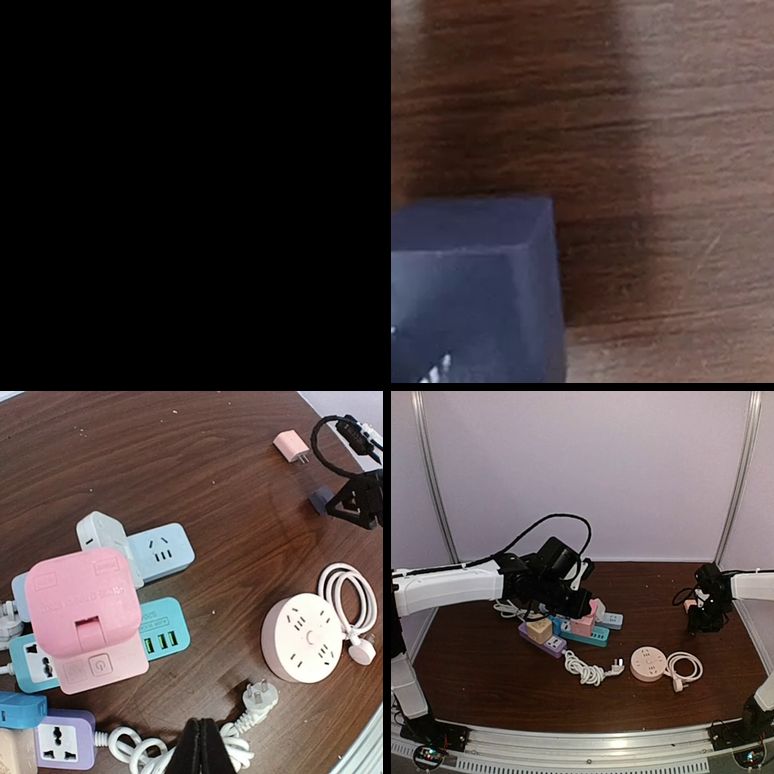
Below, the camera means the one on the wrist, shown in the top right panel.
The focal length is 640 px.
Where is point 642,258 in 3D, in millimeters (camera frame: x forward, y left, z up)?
(122, -12, -13)

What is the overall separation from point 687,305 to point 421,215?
0.185 ft

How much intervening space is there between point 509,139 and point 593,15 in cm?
2.7

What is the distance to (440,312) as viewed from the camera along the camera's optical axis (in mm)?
87

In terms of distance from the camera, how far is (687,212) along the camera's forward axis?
121 millimetres

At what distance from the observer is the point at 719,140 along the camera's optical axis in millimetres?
118

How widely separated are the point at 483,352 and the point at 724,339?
61mm

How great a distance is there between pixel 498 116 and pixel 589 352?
0.051 metres

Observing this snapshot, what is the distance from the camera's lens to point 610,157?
11.6 centimetres

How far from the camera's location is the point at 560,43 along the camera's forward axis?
0.359 ft

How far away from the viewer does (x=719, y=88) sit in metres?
0.115

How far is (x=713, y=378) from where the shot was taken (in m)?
0.132

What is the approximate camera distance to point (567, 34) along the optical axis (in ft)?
0.358

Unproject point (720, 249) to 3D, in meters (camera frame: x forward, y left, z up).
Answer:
(0.124, -0.027, -0.012)

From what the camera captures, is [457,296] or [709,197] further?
[709,197]

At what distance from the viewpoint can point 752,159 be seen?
0.120m

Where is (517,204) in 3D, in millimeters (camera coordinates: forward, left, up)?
(108, 11, -2)

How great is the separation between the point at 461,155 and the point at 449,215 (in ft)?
0.046

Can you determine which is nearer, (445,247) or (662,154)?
(445,247)
